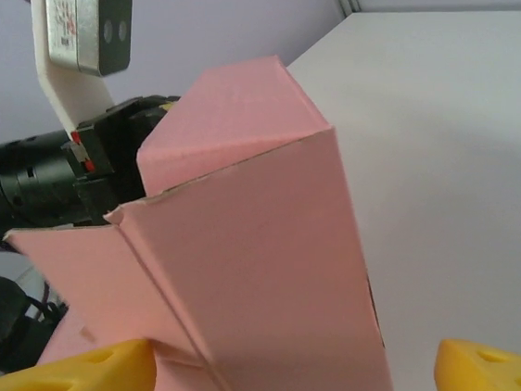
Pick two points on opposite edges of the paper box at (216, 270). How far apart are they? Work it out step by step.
True size ~ 7.8 cm
Opposite edges: (70, 304), (359, 238)
Size in pixels = sqrt((359 - 70)**2 + (304 - 238)**2) = 296 px
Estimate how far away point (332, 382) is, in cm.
10.7
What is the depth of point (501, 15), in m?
0.48
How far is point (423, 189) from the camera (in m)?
0.36
